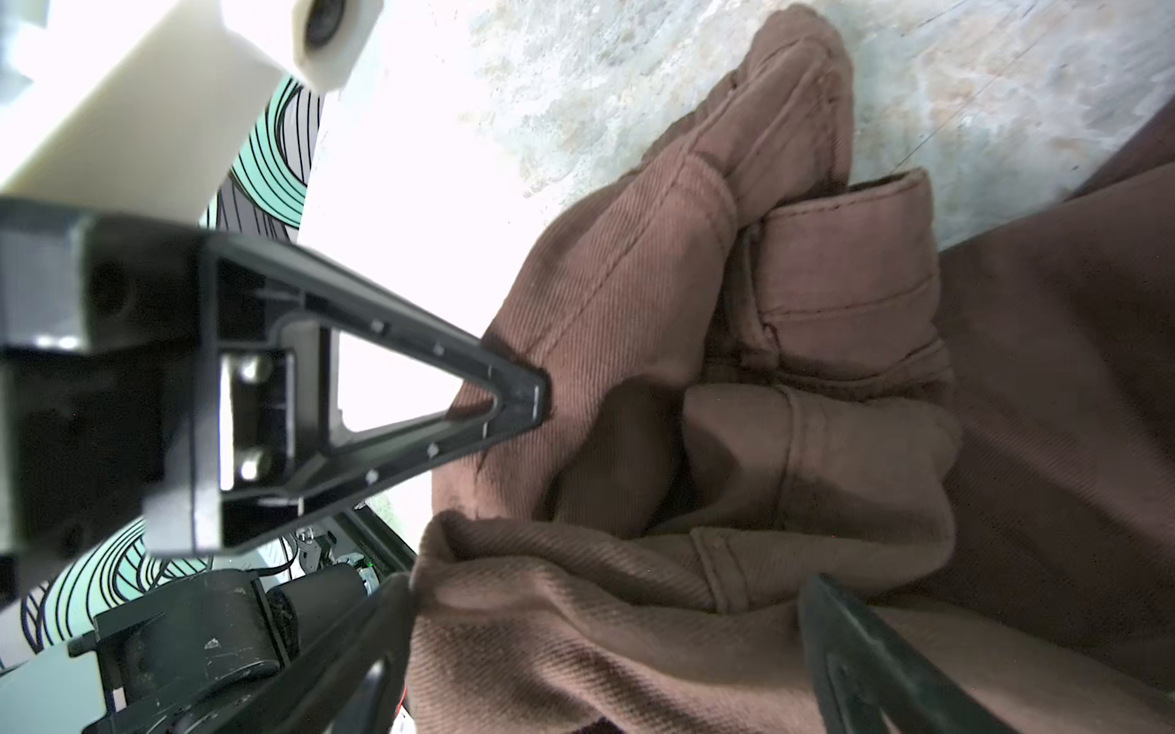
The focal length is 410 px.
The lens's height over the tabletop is 21.9 centimeters.
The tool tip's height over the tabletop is 13.6 centimeters.
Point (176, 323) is 19.2 centimeters above the tabletop.
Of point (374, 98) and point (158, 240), point (158, 240) is higher.
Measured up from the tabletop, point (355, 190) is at 0.0 centimeters.
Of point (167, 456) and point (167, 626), point (167, 626) is lower.
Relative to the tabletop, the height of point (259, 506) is 17.6 centimeters.
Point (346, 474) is 16.2 centimeters above the tabletop.
